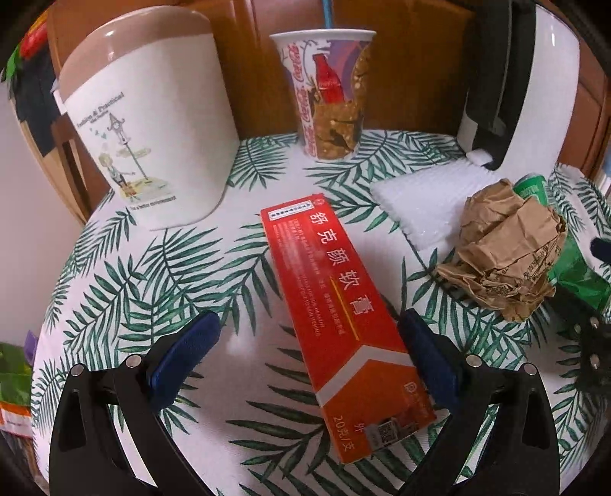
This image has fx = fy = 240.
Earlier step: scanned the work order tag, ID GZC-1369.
1. How do the spot at pixel <147, 140> and the tabletop at <160, 275> compare, which is closer to the camera?
Pretty sure it's the spot at pixel <147, 140>.
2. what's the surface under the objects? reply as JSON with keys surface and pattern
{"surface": "cloth-covered table", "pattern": "green palm leaves on white"}
3. Which is closest to the camera between the red box at <340, 305> and the spot at pixel <144, 349>?
I'd say the red box at <340, 305>.
4. Report the depth value at the spot at pixel <234, 421>.
Looks like 3.7 inches.
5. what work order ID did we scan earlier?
GZC-1369
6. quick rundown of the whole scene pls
A gripper's two fingers are on either side of a long carton with Chinese text, lying on a leaf-print tabletop. Behind it are a white canister with a brown top on the left and a patterned paper cup in the middle. On the right are a white foam-like sheet, crumpled brown paper, something green and shiny, and a white and black item standing upright.
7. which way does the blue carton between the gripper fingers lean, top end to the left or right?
The carton is red-orange, not blue, and its top end leans to the left.
